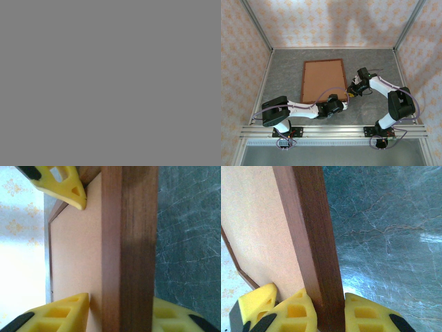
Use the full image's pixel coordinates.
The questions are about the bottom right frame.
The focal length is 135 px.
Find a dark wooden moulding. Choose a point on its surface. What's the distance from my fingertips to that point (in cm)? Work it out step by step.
Where the fingertips would meet: at (333, 298), depth ≈ 9.3 cm
Dark wooden moulding: at (314, 235), depth ≈ 6.2 cm
Forward = object depth - fingertip depth = 6.2 - 9.3 = -3.1 cm
Right of the fingertips ≈ -0.9 cm
Down from the fingertips ≈ -4.1 cm
Straight-line distance = √(forward² + right² + down²) = √((-3.1)² + (-0.9)² + (-4.1)²) = 5.2 cm
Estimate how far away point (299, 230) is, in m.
0.063
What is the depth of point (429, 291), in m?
0.121
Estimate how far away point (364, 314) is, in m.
0.072
